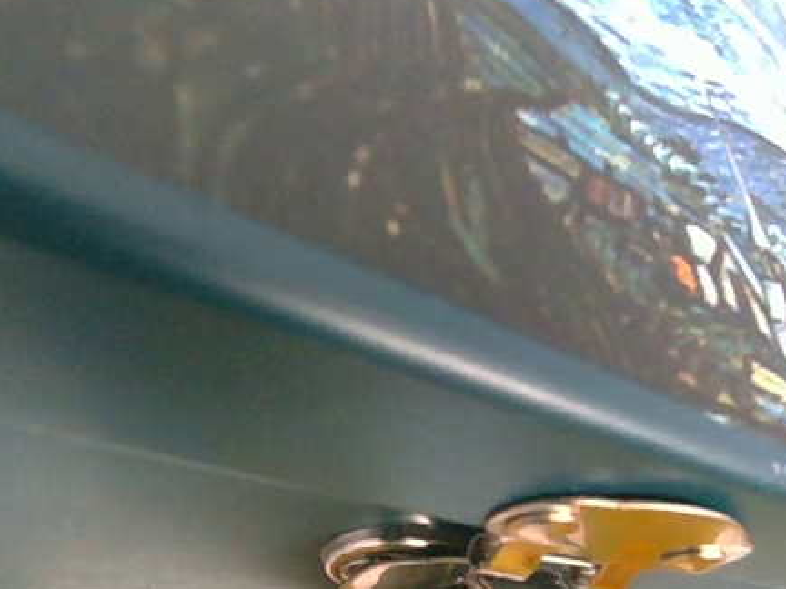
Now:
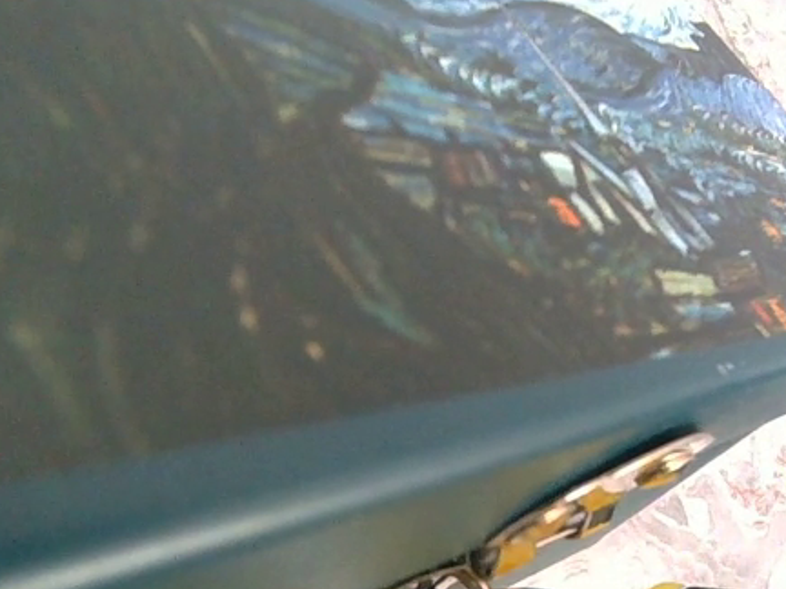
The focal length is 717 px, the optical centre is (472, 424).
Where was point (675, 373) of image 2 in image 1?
moved
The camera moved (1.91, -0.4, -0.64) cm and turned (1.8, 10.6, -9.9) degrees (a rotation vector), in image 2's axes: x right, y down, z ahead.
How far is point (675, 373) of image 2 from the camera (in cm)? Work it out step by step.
Same point in image 1: it moved, so can't triangulate
Depth by eye ≈ 6.4 cm
